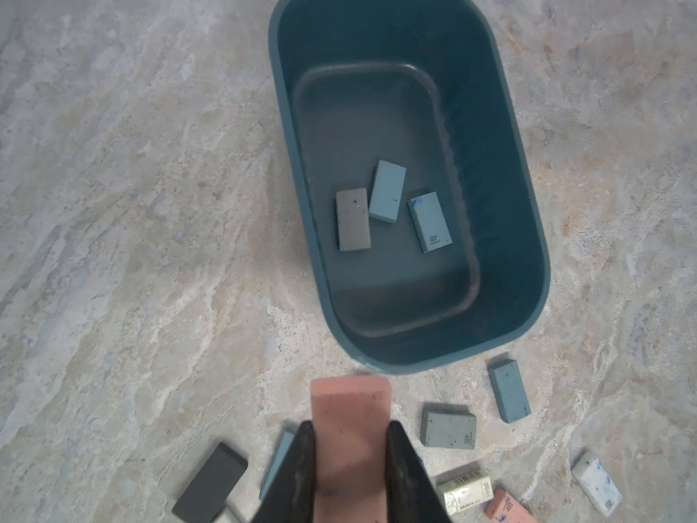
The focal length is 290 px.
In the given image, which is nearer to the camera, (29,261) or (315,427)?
(315,427)

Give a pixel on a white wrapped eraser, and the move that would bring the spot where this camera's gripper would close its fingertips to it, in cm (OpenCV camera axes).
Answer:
(464, 491), offset (9.0, 11.7, 13.1)

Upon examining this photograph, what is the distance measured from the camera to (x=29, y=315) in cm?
19.1

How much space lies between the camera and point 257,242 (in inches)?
8.91

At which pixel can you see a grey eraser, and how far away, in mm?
[448,426], 232 mm

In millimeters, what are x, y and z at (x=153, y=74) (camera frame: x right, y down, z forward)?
(-147, -132, 224)

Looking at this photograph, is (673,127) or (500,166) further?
(673,127)

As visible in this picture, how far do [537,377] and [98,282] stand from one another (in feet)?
1.181

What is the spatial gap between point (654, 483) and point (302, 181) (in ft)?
1.376

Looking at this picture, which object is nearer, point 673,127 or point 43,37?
point 43,37

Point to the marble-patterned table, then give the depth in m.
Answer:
(120, 225), 0.208 m

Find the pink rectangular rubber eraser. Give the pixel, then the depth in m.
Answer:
(348, 407), 0.087 m

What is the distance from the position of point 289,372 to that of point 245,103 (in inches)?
7.89

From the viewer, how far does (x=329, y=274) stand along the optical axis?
0.230 meters

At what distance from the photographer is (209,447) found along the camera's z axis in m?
0.204

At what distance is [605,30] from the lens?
0.336 metres

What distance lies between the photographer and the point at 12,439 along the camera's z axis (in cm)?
18.2

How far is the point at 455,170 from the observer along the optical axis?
0.860 feet

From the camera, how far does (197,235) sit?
21.8cm

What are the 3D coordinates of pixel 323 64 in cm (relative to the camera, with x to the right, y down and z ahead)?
(-2.0, -15.1, 24.2)

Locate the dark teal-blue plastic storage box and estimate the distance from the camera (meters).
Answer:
(505, 180), 0.220 meters

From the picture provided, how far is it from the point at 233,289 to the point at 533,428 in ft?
0.923
